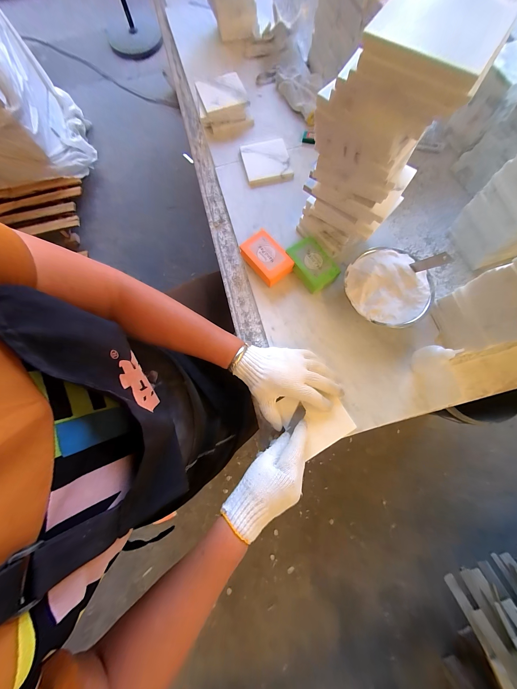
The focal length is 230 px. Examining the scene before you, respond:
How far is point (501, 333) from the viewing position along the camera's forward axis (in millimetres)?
325

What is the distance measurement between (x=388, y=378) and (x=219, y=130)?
0.670 meters

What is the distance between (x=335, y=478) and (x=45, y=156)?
230.6 centimetres

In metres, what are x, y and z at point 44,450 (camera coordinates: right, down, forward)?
(-0.152, 0.075, 0.164)

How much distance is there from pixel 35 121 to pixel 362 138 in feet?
6.348

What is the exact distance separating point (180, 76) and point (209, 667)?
1.991 m

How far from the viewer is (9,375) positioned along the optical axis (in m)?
0.164

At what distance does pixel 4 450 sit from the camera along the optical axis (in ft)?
0.475

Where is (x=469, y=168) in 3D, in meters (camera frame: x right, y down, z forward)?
(0.446, -0.373, 0.490)

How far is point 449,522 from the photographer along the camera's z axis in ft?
3.435

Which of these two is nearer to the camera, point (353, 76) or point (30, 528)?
point (30, 528)

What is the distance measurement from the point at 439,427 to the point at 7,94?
104.27 inches

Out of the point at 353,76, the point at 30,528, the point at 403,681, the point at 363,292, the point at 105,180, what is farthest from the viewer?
the point at 105,180

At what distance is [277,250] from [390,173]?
20.6 cm

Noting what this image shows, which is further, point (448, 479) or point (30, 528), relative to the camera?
point (448, 479)

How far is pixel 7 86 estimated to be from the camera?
1.139 metres

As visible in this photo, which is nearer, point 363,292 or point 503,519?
point 363,292

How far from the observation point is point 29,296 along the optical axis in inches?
7.60

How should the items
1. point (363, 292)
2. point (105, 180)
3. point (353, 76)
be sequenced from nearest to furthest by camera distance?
point (353, 76), point (363, 292), point (105, 180)

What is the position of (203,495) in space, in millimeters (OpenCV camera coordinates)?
(-263, 720, 1105)

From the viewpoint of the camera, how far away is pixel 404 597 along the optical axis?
3.280ft

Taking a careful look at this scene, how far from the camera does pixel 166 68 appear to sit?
161.7 centimetres

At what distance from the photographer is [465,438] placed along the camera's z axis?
113.3cm
